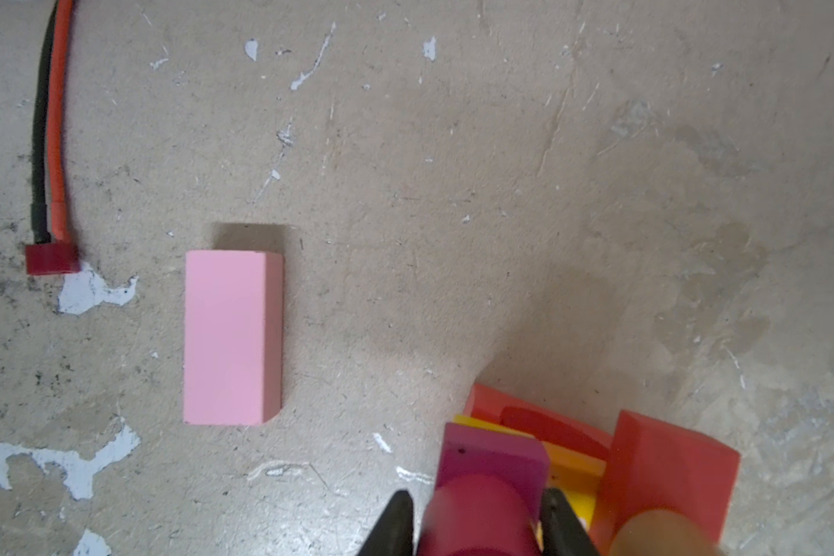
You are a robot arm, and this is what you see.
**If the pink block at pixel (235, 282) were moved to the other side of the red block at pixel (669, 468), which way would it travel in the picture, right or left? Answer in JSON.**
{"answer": "right"}

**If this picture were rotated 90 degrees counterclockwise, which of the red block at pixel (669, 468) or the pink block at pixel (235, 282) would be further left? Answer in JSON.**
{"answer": "the pink block"}

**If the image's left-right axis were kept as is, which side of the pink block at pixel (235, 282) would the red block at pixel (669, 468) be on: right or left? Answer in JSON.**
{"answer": "right"}

